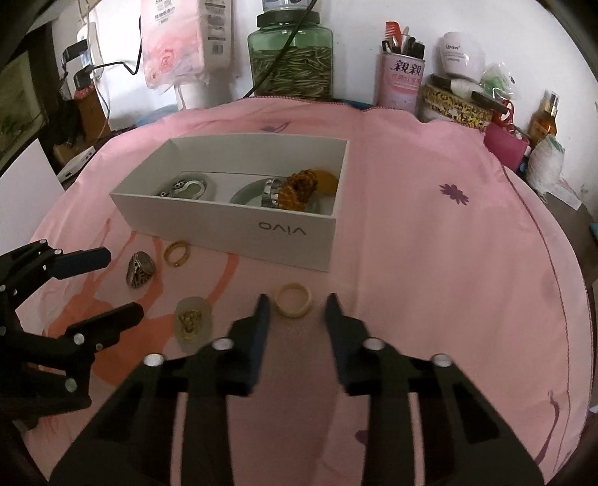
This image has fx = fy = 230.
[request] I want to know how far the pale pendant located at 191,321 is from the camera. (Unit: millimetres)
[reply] 122 millimetres
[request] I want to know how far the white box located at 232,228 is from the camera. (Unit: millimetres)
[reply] 134 millimetres
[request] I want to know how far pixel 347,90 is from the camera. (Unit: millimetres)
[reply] 309 millimetres
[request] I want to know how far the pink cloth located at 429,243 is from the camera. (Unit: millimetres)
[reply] 152 millimetres
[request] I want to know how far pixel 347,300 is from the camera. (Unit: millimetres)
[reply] 130 millimetres
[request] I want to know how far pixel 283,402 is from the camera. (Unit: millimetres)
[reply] 96 millimetres
